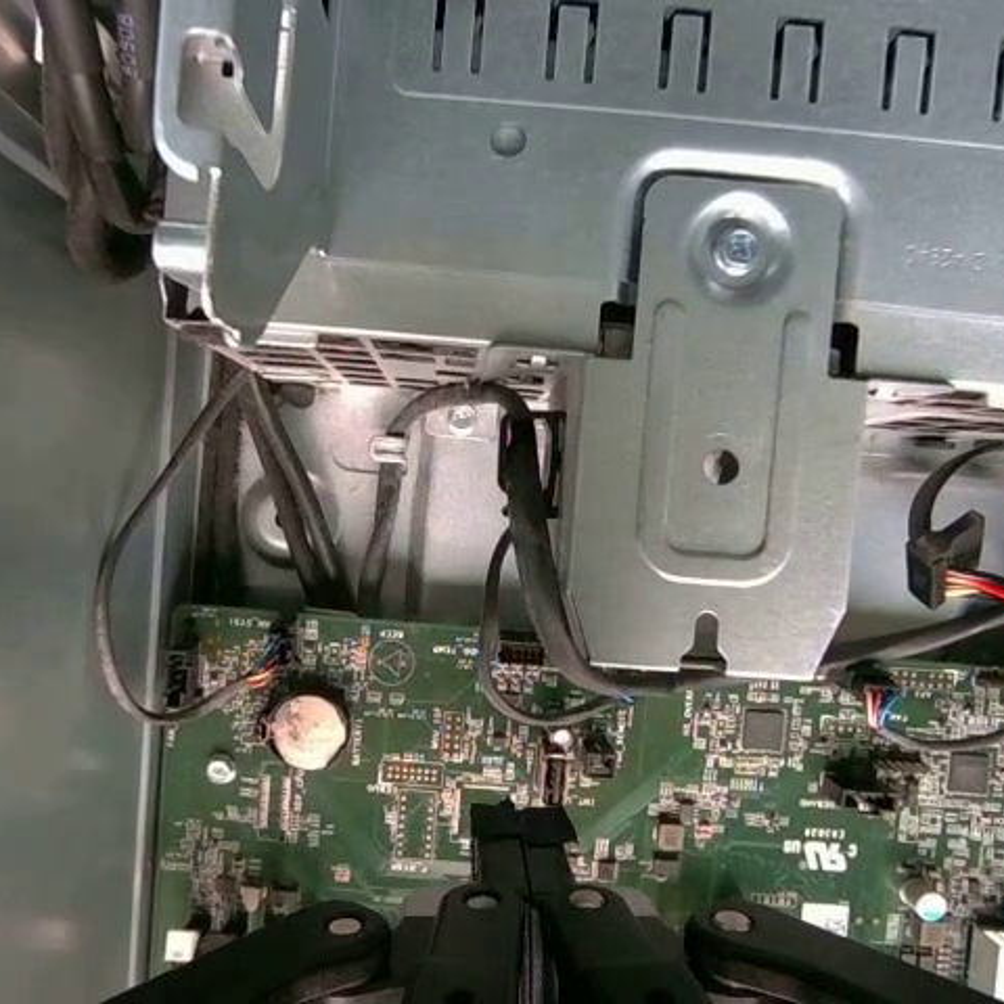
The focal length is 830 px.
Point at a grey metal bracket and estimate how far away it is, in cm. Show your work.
Pixel: (710, 500)
Endpoints: (697, 662), (733, 182)
Apparent size = sqrt((733 - 697)**2 + (662 - 182)**2) = 481 px
Physical size ~ 8.1 cm
Distance = focal length * physical size / apparent size = 830 * 8.1 / 481 = 14.0 cm
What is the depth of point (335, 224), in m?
0.14
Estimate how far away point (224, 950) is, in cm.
9.4
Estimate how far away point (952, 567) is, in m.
0.18
